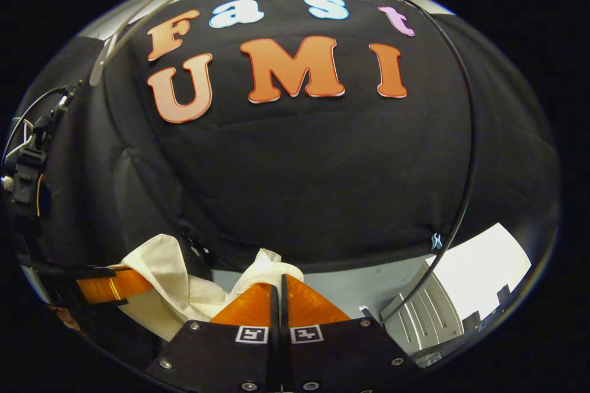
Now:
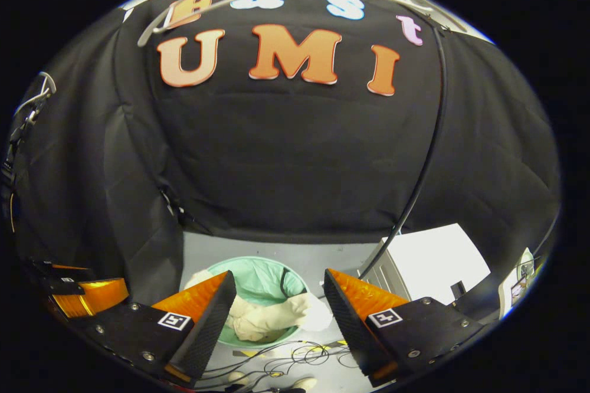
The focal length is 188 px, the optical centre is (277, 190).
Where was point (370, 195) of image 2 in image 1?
[403, 209]
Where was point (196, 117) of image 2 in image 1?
[204, 153]
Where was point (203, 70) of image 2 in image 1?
[199, 101]
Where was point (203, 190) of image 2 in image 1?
[226, 228]
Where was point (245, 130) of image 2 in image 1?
[258, 161]
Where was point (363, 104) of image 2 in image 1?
[378, 111]
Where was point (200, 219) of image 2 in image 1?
[227, 257]
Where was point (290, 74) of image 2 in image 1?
[293, 92]
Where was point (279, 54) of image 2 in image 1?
[276, 71]
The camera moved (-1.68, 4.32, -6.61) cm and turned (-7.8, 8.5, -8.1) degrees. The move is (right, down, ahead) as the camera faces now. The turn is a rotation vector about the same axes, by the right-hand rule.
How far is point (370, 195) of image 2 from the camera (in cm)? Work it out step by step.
Same point in image 1: (403, 209)
Lens distortion: too large to triangulate
Depth ~ 92.8 cm
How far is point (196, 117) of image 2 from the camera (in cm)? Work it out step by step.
Same point in image 1: (204, 153)
Lens distortion: too large to triangulate
Depth ~ 68.2 cm
